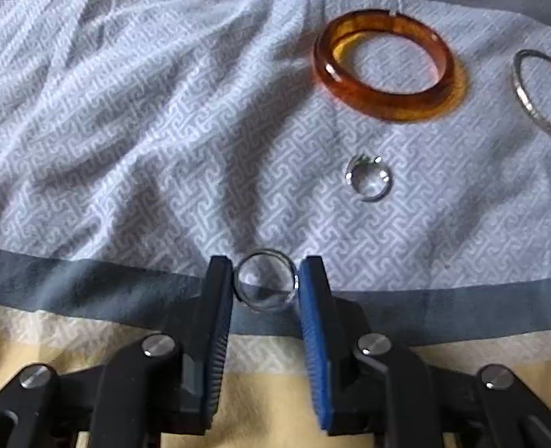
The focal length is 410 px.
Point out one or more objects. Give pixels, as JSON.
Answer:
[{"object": "amber bangle", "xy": [382, 64]}, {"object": "small silver ring", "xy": [265, 257]}]

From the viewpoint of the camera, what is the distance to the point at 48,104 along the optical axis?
0.564ft

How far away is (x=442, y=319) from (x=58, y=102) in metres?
0.198

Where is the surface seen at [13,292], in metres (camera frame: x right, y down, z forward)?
(-0.104, 0.031, 0.138)

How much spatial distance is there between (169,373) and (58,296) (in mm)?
86

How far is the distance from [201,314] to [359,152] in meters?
0.110

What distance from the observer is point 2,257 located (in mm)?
142

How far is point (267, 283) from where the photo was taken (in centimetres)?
15.1

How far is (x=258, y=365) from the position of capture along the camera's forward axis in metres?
0.138

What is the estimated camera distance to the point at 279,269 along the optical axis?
0.154 m

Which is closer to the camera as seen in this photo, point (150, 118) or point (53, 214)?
point (53, 214)

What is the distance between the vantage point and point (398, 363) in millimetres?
76

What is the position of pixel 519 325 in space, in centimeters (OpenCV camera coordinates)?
(10.3, 4.7, 14.8)

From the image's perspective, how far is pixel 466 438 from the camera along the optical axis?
0.216 ft

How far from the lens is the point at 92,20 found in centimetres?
19.8

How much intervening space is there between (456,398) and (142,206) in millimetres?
127

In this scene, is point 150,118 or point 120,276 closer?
point 120,276

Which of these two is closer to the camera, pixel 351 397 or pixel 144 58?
pixel 351 397
